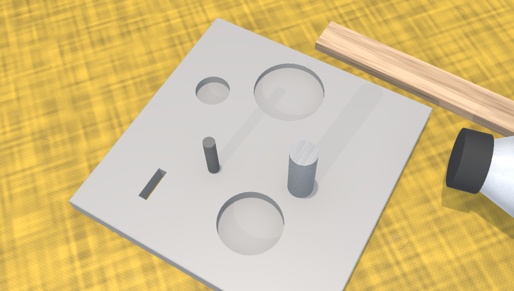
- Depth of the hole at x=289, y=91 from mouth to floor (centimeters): 0.4
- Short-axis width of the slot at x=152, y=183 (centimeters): 0.5
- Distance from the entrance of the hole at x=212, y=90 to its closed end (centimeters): 0.5
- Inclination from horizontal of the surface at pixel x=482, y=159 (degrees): 24
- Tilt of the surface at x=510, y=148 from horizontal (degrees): 26
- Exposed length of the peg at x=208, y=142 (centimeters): 2.7
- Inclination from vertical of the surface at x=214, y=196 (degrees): 90
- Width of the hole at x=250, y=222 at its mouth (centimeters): 3.3
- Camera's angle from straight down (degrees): 30
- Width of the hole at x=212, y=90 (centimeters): 2.0
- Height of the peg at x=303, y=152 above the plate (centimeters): 3.4
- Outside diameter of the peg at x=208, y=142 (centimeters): 0.6
